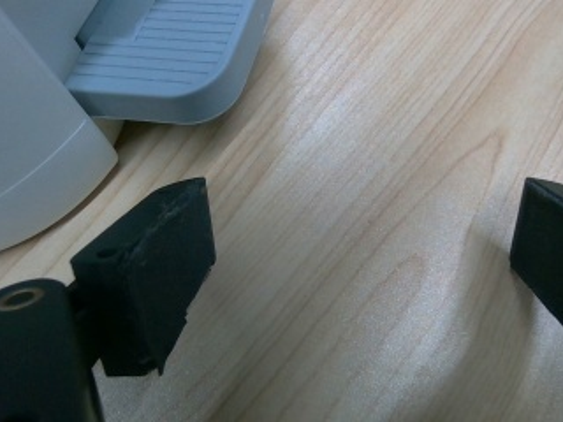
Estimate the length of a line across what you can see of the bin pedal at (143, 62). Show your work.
Actual size: about 4.2 cm
Endpoints: (76, 62), (252, 62)
Size in pixels = 252 - 76 = 176 px
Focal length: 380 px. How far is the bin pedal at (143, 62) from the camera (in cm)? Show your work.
Depth = focal length * actual size / size in pixels = 380 * 4.2 / 176 = 9.1 cm
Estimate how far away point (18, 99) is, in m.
0.075
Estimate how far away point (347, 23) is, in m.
0.139
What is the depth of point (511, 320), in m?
0.097
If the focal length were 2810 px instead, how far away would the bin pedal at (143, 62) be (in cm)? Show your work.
Depth = focal length * actual size / size in pixels = 2810 * 4.2 / 176 = 67.1 cm
